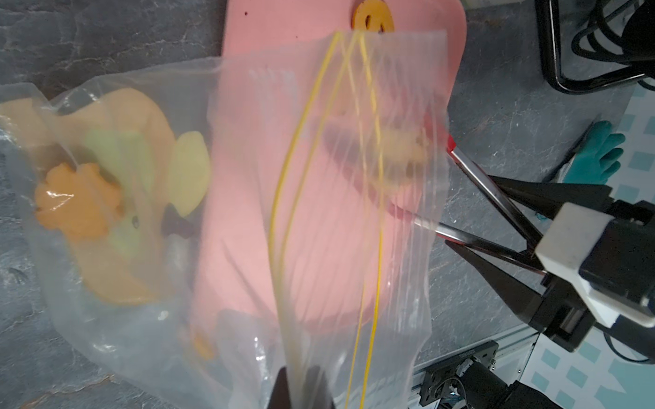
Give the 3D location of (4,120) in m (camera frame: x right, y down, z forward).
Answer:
(-0.165, -0.040, 0.145)

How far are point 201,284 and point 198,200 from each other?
0.190ft

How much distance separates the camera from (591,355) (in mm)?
685

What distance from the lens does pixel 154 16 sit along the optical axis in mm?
171

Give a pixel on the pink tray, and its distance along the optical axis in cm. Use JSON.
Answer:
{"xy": [283, 9], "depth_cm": 20.9}

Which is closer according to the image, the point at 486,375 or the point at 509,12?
the point at 509,12

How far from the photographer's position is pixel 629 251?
0.514ft

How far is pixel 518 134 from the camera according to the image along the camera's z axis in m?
0.438

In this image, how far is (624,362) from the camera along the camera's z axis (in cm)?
64.9

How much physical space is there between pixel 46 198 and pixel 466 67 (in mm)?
366

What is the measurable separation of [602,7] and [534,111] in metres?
0.134

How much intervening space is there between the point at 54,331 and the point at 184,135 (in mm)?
149

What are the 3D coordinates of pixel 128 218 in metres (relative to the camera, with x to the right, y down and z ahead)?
(-0.120, 0.008, 0.176)

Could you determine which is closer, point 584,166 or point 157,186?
point 157,186

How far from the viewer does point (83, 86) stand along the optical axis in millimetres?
159

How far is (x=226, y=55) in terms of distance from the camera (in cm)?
19.6

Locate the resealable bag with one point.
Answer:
(332,227)

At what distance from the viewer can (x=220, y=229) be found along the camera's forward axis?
0.212 meters

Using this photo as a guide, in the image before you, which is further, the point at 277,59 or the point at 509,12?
the point at 509,12
